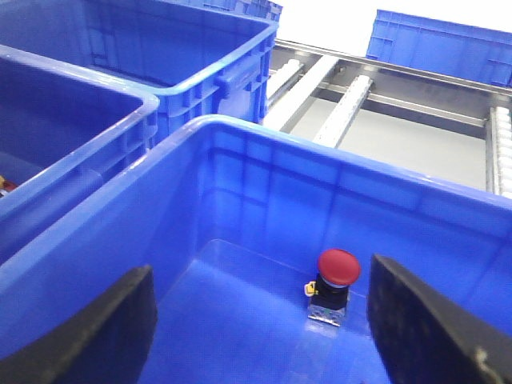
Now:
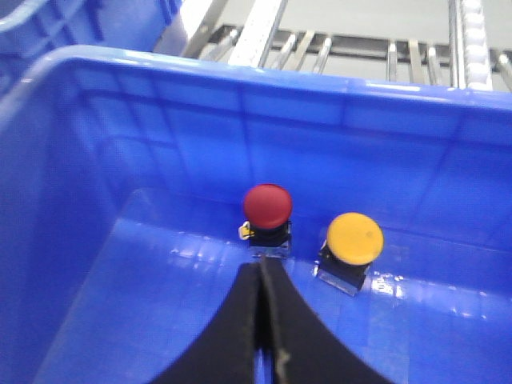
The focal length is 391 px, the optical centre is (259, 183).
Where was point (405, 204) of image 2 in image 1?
[453, 295]
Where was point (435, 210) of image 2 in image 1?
[479, 306]
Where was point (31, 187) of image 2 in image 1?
[163, 207]
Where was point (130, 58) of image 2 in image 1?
[261, 131]
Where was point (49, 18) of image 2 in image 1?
[192, 95]
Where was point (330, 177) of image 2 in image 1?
[393, 256]
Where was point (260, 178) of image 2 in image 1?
[330, 245]
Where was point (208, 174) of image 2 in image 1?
[283, 236]
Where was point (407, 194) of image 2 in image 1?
[457, 284]
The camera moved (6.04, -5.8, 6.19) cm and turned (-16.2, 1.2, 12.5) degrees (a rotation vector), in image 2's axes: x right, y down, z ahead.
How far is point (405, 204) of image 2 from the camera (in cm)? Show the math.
In image 1: (453, 295)
Lens distortion: small
With the camera's turn undone = (453, 295) rotated by (16.2, -1.2, -12.5) degrees = (445, 140)
Parallax in y = 140 - 204 = -64 px
Pixels from centre = 140 - 183 = -43 px
Depth = (focal length · move down - pixels from centre · move ahead) / parallax = (391 · (-5.8) - (-43) · 6.19) / (-64) = (-2267.8 - (-266.17)) / (-64) = -2001.63 / (-64) = 31.3 cm
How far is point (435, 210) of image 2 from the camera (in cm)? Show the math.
In image 1: (479, 306)
Lens distortion: small
With the camera's turn undone = (479, 306) rotated by (16.2, -1.2, -12.5) degrees = (471, 145)
Parallax in y = 145 - 210 = -65 px
Pixels from centre = 145 - 183 = -38 px
Depth = (focal length · move down - pixels from centre · move ahead) / parallax = (391 · (-5.8) - (-38) · 6.19) / (-65) = (-2267.8 - (-235.22)) / (-65) = -2032.58 / (-65) = 31.3 cm
